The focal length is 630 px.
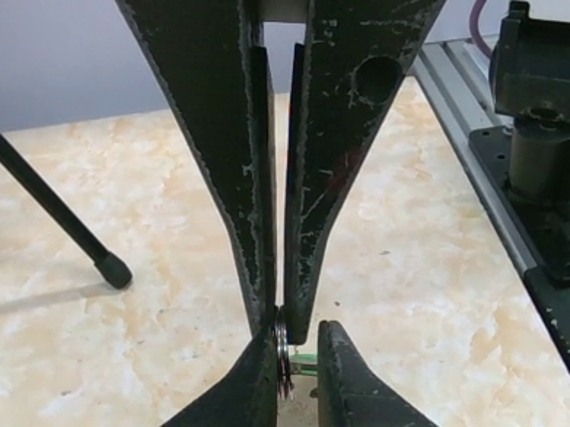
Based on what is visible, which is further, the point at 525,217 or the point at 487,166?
the point at 487,166

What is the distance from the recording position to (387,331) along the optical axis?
0.40 metres

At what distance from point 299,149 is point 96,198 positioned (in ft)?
1.59

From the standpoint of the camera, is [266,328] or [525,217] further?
[525,217]

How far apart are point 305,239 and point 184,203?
0.43 metres

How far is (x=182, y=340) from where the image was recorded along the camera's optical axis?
414 mm

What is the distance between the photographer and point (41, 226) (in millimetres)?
542

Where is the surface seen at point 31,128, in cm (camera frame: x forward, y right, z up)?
(69.6, -27.5, 9.1)

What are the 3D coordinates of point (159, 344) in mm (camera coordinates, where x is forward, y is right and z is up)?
(414, -83, -87)

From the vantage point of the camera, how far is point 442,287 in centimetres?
42.4

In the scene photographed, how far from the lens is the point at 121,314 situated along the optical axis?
44.1 centimetres

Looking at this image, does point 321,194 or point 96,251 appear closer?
point 321,194

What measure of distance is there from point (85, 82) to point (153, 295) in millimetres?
371

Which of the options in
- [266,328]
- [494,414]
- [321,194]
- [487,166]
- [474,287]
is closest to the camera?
[321,194]

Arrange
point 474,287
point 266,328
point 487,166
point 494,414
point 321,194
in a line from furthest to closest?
1. point 487,166
2. point 474,287
3. point 494,414
4. point 266,328
5. point 321,194

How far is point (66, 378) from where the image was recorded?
0.40 metres

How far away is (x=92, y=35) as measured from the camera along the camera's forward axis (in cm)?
70.4

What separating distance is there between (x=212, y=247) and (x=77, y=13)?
1.151ft

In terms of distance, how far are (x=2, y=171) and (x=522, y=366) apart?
514 millimetres

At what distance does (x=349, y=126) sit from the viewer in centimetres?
10.7

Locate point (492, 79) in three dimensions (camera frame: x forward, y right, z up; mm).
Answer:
(418, 137, 88)

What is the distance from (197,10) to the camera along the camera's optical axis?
0.09 metres

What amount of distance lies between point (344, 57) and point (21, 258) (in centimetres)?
47.3
